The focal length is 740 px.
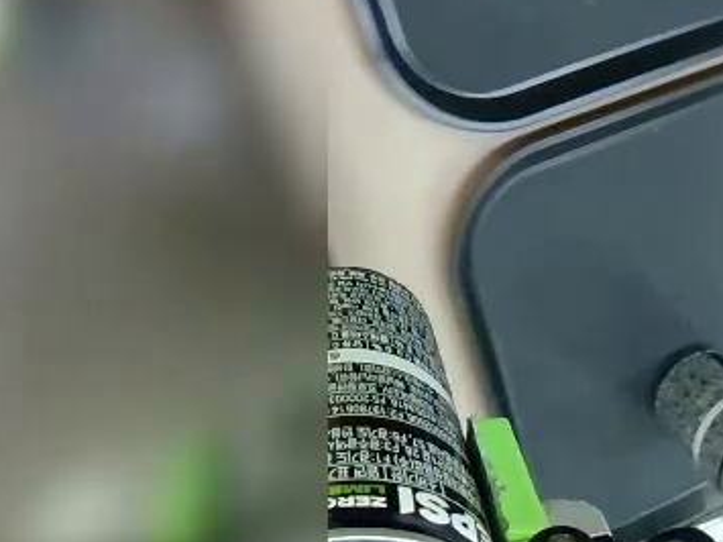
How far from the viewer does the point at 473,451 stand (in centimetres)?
13.7

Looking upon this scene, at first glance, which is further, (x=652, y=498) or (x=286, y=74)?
(x=652, y=498)

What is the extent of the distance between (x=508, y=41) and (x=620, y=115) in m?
0.068

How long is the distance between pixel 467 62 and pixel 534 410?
18.6cm

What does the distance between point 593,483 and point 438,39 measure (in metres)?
0.266

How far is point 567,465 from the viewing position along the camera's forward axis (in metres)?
0.402

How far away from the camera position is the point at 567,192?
350 mm

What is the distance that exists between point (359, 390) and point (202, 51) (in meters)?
0.220

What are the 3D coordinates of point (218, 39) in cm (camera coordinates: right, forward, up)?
(-6.2, 30.8, 10.1)

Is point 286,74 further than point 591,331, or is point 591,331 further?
point 591,331

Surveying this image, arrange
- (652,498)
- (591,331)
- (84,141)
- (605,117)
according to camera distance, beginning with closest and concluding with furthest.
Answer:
(84,141) < (605,117) < (591,331) < (652,498)

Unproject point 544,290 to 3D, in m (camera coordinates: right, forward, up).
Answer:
(0.093, 0.366, -0.010)

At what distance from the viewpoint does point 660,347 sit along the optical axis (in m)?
0.386

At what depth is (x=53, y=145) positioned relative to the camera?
1.011 feet

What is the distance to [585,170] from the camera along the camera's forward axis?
348 millimetres

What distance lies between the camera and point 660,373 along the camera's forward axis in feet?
1.286

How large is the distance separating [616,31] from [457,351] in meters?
0.176

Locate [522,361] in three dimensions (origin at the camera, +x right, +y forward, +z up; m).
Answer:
(0.084, 0.377, -0.047)

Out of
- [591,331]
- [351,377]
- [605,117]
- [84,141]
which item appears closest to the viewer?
[351,377]

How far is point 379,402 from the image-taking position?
0.132 m

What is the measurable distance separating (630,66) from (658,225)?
0.084 m

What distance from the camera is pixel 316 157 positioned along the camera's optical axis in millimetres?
331

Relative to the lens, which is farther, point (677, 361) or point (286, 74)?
point (677, 361)
